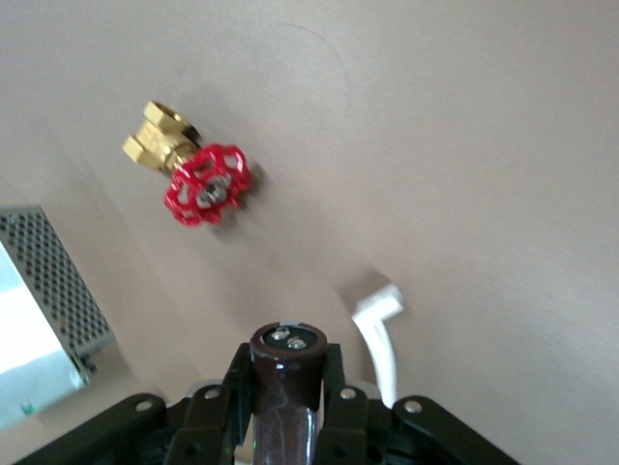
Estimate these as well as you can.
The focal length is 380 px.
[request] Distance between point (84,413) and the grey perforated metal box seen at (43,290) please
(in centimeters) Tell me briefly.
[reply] roughly 10.7 centimeters
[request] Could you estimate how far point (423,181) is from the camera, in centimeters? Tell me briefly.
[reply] I'd say 20.9 centimeters.
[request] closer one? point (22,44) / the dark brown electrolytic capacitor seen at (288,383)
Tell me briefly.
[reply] Looks like the dark brown electrolytic capacitor seen at (288,383).
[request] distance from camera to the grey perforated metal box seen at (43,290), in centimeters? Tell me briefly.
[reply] 23.3 centimeters.
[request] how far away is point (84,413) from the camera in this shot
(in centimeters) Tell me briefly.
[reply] Estimated at 27.6 centimeters.
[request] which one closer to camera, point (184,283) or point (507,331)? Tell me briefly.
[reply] It's point (507,331).
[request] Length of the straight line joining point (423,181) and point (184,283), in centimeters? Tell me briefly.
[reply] About 16.3 centimeters apart.
